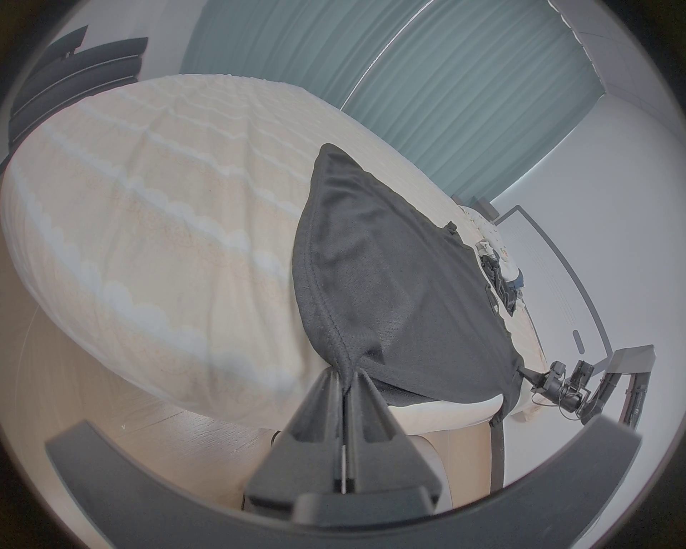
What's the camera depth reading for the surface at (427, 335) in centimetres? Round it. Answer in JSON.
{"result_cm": 19}
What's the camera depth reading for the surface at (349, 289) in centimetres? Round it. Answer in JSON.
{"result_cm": 16}
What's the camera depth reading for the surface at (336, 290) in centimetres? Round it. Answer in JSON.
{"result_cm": 15}
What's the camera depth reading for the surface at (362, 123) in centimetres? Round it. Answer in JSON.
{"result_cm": 127}
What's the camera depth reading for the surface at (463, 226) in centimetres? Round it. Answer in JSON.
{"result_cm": 85}
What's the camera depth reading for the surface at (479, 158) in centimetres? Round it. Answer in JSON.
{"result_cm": 133}
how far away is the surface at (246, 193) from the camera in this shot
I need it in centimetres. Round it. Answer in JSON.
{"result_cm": 16}
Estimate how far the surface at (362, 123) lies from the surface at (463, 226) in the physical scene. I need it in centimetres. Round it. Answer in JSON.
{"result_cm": 118}
